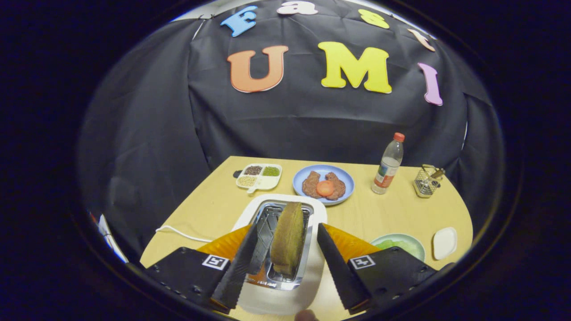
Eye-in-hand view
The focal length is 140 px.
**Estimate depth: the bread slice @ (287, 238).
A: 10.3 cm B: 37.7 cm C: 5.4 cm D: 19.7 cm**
A

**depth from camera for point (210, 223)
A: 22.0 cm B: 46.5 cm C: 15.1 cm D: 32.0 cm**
D

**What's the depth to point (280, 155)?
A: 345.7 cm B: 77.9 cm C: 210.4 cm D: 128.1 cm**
B

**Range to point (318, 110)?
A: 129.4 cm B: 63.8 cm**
B

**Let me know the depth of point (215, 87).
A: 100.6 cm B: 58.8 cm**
B

